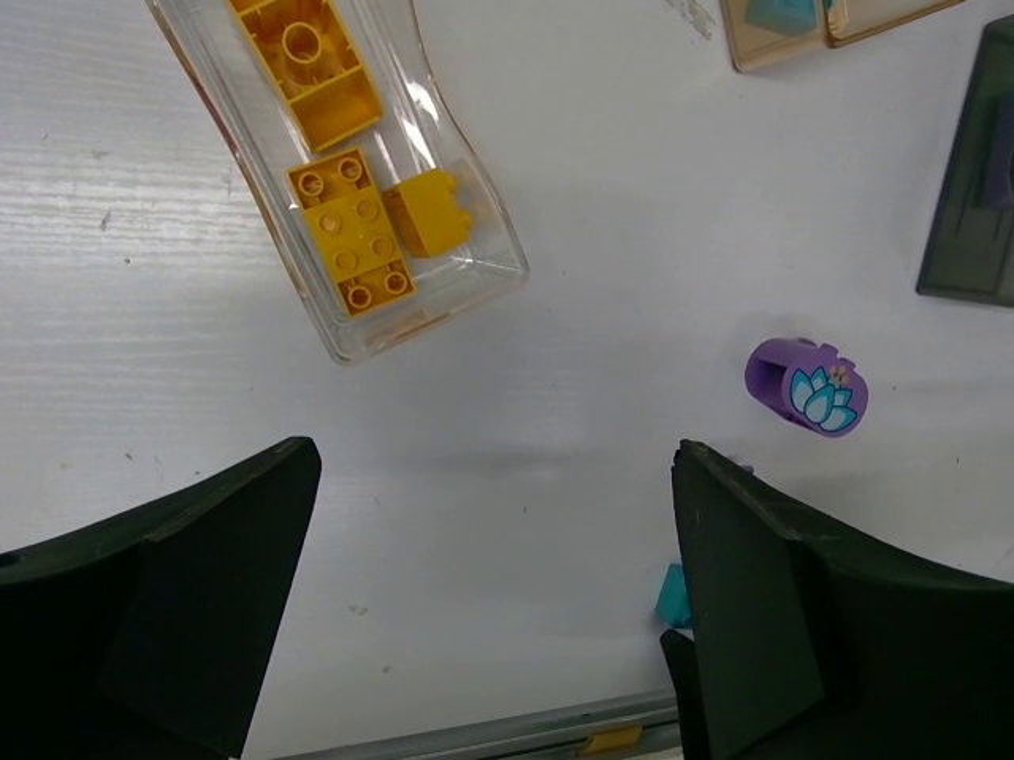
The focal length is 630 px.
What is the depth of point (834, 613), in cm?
6.6
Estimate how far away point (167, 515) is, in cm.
9.7
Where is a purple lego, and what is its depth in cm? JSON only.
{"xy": [811, 387], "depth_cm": 32.8}
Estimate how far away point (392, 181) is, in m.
0.273
